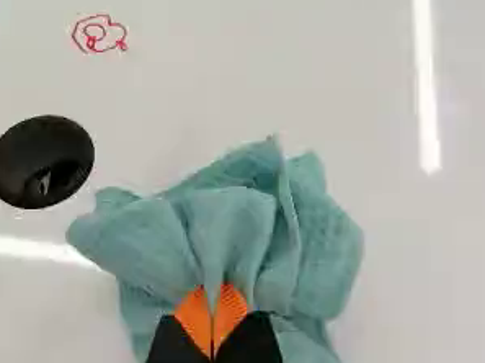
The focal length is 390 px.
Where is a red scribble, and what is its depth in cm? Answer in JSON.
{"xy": [93, 35], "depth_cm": 37.6}
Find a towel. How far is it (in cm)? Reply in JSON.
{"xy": [253, 223], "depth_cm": 18.7}
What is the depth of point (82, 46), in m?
0.371
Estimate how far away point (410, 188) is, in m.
0.314
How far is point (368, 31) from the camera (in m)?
0.374
